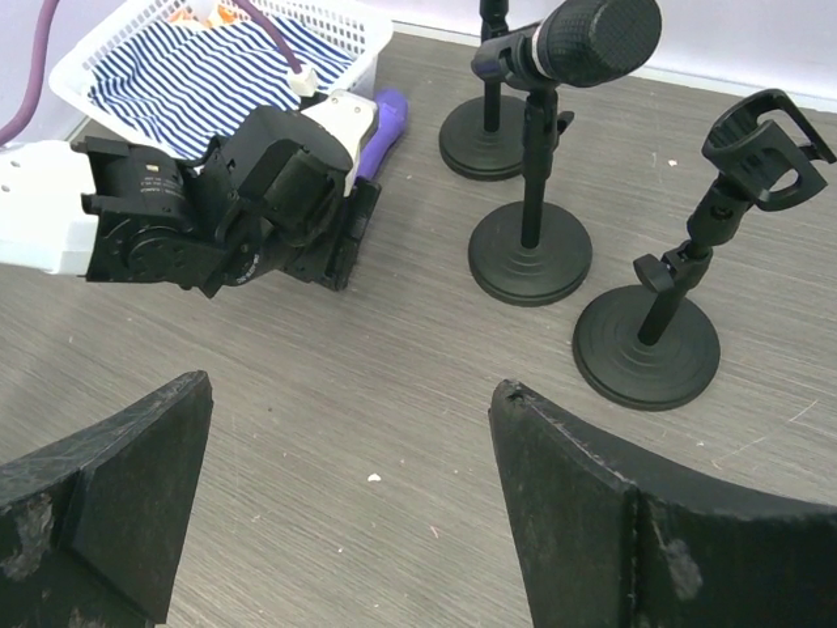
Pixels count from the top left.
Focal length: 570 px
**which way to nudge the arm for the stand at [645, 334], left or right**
right

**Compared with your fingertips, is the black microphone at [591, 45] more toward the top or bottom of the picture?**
top

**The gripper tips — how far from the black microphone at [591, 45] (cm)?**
21.1 centimetres

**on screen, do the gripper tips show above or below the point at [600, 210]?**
below

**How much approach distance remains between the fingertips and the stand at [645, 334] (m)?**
0.196 metres

